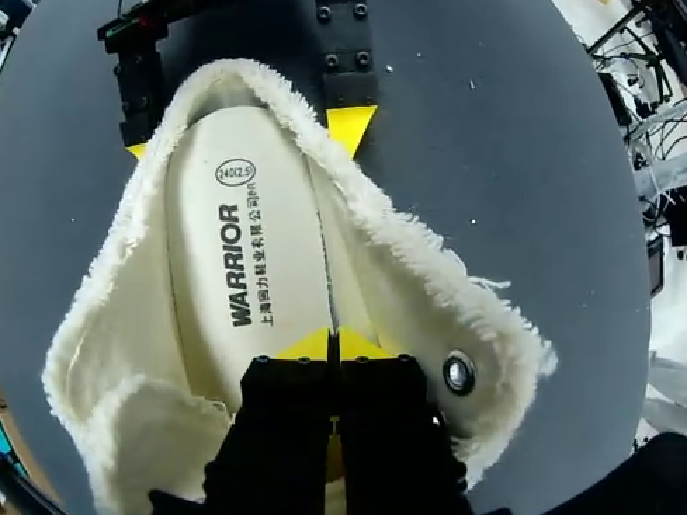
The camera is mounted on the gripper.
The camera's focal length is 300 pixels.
The estimated depth of the surface at [502, 267] from the camera is 14.0cm.
Comparing the surface at [276, 366] with the surface at [288, 2], the object at greater depth is the surface at [288, 2].
The surface at [221, 375] sits 11.0cm from the camera.
The depth of the insole seen at [240, 257] is 11.5cm.
The z-distance from the camera to the surface at [436, 187] is 13.9cm.
